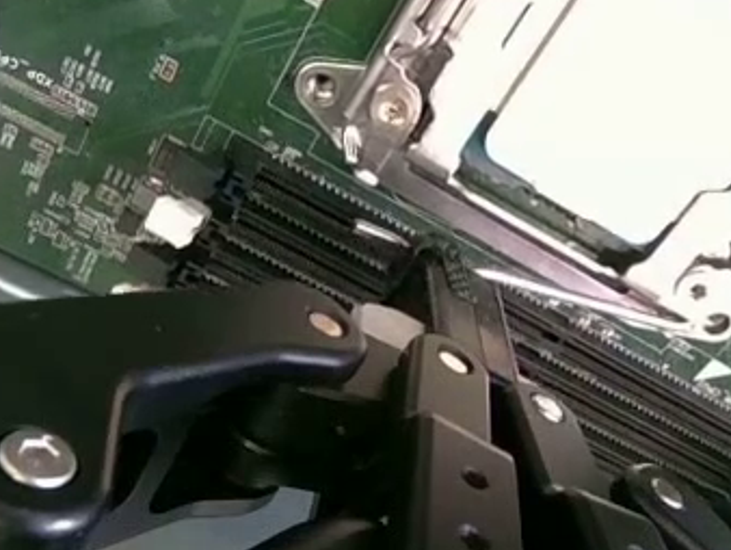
closer to viewer pixel (701, 328) vs the motherboard socket @ (427, 9) - the motherboard socket @ (427, 9)
the cpu @ (641, 83) camera depth - 14.7 cm
pixel (693, 380) depth value - 18.5 cm
true distance pixel (701, 328) to the motherboard socket @ (427, 9) - 8.7 cm
distance camera to pixel (578, 63) - 14.6 cm
pixel (444, 3) depth - 14.5 cm
pixel (321, 94) depth from viewpoint - 16.0 cm
sensor-to-pixel (541, 444) distance - 11.4 cm
